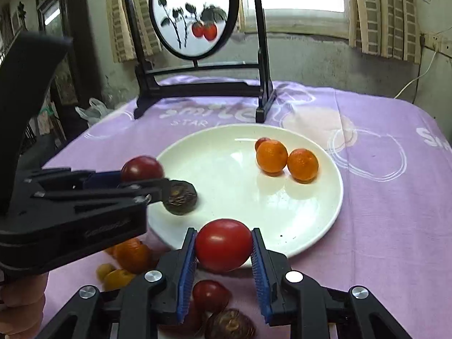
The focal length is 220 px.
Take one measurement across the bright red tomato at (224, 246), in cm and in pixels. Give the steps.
Physical span ≈ 2.9 cm
Edges: (224, 218), (224, 273)
Span in pixels = 273 − 218 = 55 px
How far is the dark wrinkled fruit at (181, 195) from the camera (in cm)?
27.7
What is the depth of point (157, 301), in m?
0.067
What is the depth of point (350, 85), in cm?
88.9
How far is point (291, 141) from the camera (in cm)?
33.7
